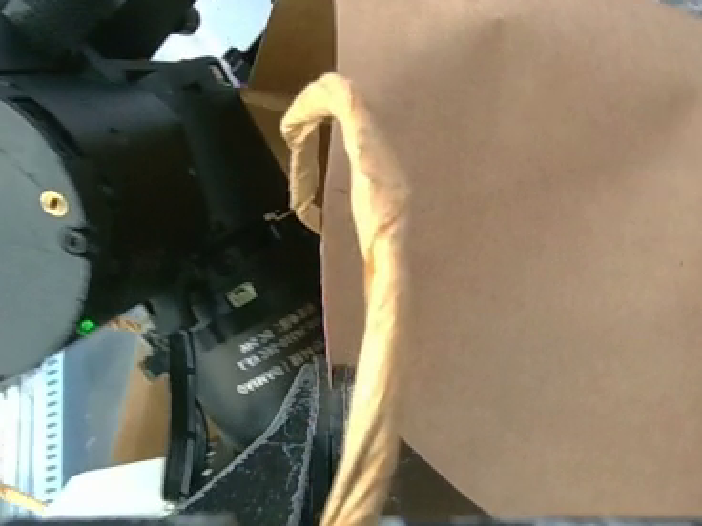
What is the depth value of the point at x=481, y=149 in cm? It's about 17.8cm away.
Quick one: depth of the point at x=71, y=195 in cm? It's about 12.7cm away.
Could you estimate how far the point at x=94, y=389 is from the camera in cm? About 72.6cm from the camera.
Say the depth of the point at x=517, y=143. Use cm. Roughly 18.6cm.
